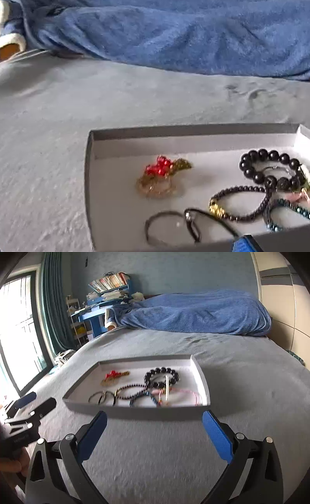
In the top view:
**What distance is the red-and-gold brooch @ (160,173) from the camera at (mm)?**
278 mm from the camera.

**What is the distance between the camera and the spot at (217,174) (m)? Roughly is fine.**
About 0.32 m from the camera.

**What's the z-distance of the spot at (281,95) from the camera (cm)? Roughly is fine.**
It's roughly 65 cm from the lens.

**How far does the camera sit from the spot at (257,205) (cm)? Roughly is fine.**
About 27 cm.

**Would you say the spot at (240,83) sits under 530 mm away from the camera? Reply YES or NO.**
NO

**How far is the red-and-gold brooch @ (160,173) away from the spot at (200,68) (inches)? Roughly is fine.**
Best guess: 27 in.

